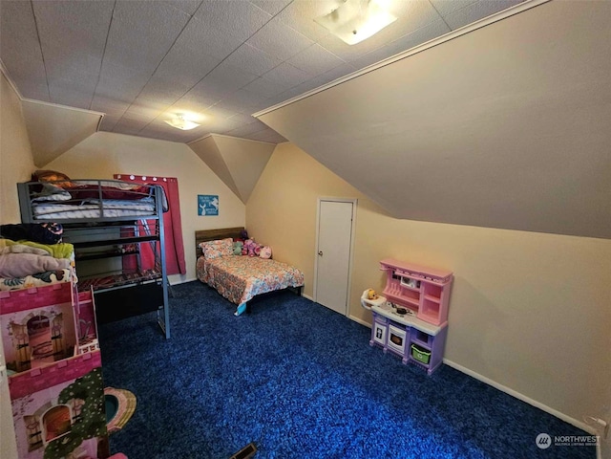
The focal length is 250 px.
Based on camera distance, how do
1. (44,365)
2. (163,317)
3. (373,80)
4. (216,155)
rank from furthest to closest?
(216,155), (163,317), (373,80), (44,365)

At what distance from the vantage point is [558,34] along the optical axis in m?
1.08

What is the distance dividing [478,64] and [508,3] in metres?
0.27

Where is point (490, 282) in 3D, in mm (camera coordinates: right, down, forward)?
(1790, 513, 2418)

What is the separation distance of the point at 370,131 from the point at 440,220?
1.33m

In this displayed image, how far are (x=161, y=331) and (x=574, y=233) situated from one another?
4.32 m

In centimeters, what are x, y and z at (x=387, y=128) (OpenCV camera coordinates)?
(63, -77, 192)

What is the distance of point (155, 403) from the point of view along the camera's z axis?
2104mm

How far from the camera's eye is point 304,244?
4.24 metres

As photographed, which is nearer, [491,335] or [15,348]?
[15,348]

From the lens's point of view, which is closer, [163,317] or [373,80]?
[373,80]

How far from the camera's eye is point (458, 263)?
2.60m

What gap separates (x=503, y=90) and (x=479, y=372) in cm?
259

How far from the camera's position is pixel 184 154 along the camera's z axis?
14.9ft

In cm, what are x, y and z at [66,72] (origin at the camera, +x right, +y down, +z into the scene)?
(-178, -117, 186)

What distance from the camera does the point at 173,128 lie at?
349 cm

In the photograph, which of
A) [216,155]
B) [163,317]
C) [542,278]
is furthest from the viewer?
[216,155]

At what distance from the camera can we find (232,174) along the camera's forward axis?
15.0 ft

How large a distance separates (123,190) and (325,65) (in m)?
2.25

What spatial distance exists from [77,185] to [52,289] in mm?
1871

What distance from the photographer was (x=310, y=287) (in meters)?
4.20

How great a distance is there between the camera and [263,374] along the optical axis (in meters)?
2.48
